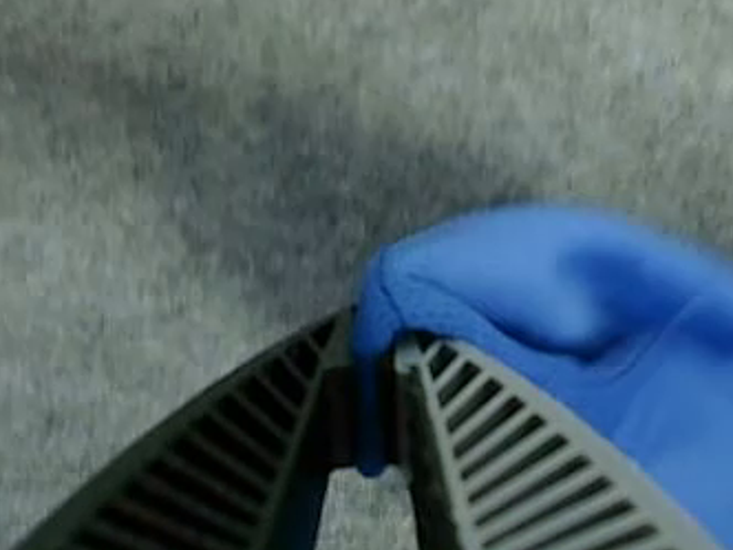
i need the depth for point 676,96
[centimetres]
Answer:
34 centimetres
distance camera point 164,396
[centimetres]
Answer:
32 centimetres
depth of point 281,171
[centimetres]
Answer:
33 centimetres
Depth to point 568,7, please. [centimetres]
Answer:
35 centimetres
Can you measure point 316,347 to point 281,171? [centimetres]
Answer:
21 centimetres
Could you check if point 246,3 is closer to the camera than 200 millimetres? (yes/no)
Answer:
no
